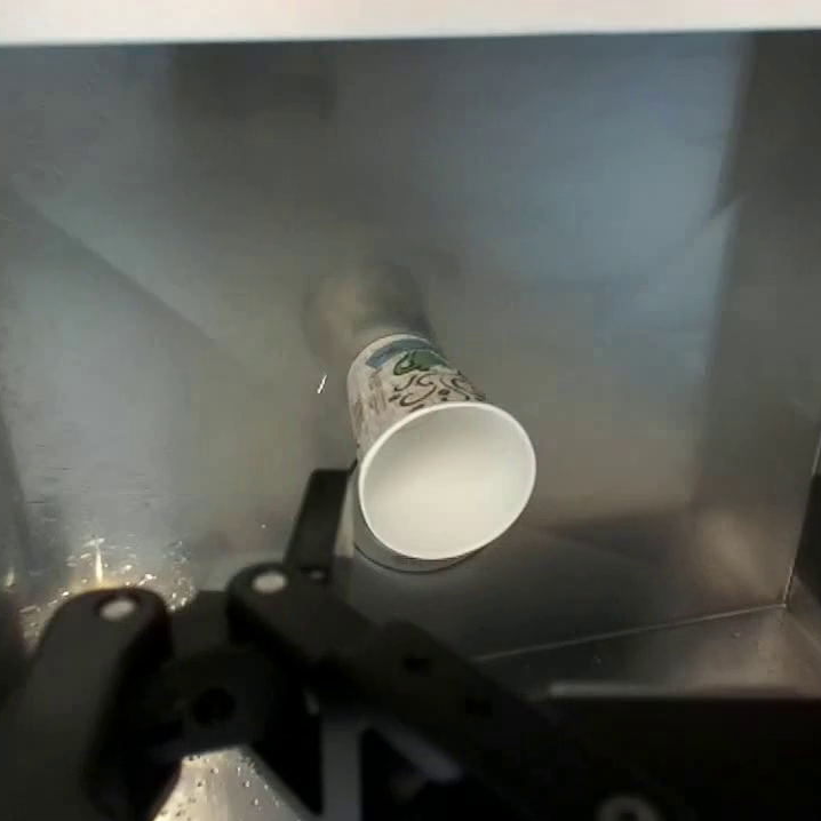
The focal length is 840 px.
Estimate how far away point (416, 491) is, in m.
0.409
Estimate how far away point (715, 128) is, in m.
0.474
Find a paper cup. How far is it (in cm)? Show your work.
Location: (448, 461)
Edge pixels: (360, 452), (528, 437)
Span in pixels = √((528 - 360)² + (452 - 437)²) = 169 px
True span ≈ 8.1 cm
Depth = focal length · true span / span in pixels = 840 · 8.1 / 169 = 40.3 cm
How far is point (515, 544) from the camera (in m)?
0.575
